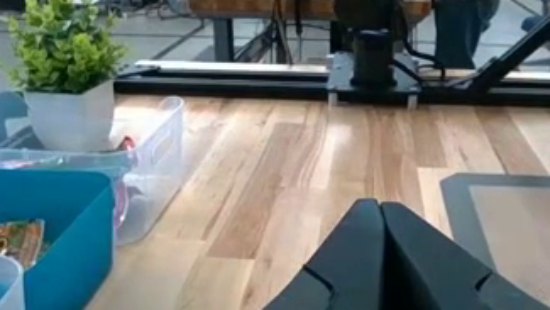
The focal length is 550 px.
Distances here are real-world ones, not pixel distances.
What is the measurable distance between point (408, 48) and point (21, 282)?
0.572 metres

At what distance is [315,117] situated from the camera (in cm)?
70.0

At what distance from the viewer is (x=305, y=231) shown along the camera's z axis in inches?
17.85

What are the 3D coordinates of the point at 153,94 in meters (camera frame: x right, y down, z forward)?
(-0.170, -0.087, 0.801)

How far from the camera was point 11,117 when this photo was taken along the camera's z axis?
0.556 meters

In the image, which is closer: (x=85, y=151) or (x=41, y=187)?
(x=41, y=187)

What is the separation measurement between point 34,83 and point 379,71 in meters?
0.414

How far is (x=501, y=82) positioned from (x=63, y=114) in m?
0.550

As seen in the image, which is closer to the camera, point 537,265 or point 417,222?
point 417,222

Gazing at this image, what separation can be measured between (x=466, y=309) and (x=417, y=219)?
0.030 m

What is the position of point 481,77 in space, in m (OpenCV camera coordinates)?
(0.280, -0.105, 0.711)

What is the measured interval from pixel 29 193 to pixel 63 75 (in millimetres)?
163

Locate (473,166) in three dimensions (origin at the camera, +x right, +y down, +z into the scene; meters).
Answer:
(0.205, 0.012, 0.548)

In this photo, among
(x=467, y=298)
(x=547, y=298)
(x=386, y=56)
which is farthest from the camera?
(x=386, y=56)

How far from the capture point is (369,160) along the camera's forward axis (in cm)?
57.3

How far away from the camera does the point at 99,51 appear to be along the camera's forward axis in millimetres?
541

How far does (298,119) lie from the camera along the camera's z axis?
0.696 meters

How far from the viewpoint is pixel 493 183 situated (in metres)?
0.511

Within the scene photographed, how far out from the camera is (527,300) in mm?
63

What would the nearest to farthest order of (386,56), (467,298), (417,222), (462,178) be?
(467,298)
(417,222)
(462,178)
(386,56)

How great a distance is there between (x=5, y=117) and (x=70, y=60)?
85mm

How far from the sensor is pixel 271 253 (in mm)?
428
